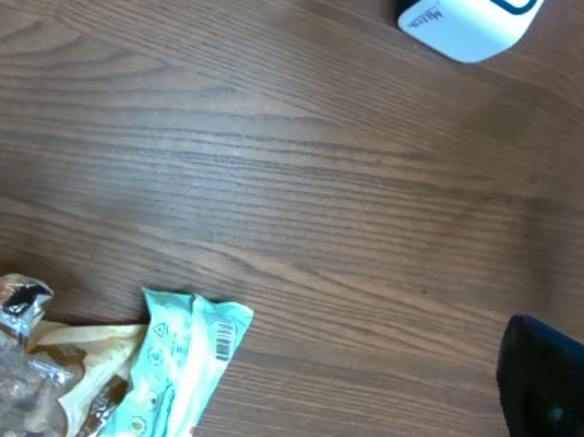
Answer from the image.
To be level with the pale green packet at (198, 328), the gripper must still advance 17.6 cm.
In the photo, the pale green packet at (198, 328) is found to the left of the gripper.
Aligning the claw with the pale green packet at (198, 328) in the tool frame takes 2.6 cm to the left and 16.7 cm down.
